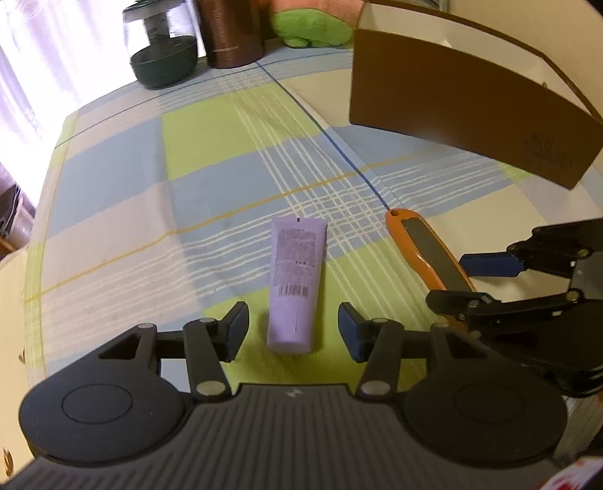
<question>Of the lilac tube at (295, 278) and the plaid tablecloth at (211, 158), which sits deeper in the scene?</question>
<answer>The plaid tablecloth, by depth.</answer>
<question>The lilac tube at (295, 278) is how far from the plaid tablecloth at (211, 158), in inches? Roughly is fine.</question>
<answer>approx 7 in</answer>
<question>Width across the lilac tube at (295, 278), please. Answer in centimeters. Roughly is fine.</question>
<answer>3 cm, roughly.</answer>
